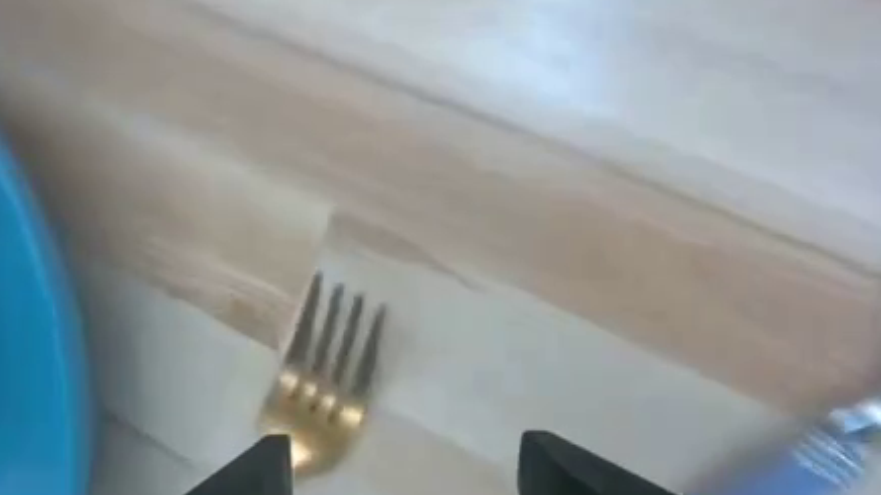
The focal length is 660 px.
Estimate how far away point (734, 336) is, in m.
0.150
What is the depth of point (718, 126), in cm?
14.5
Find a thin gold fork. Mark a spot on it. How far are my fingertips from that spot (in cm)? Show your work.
Where the fingertips would meet: pixel (408, 453), depth ≈ 10.9 cm
Thin gold fork: pixel (314, 409), depth ≈ 18.7 cm
Ahead = object depth - fingertip depth = 18.7 - 10.9 = 7.8 cm
Right of the fingertips ≈ -1.9 cm
Down from the fingertips ≈ 0.1 cm
Distance = sqrt(ahead^2 + right^2 + down^2) = sqrt(7.8^2 + (-1.9)^2 + 0.1^2) = 8.0 cm
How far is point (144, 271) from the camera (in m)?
0.199
